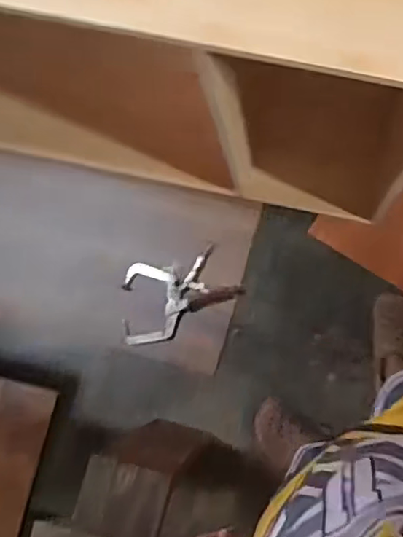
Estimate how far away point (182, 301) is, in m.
1.440
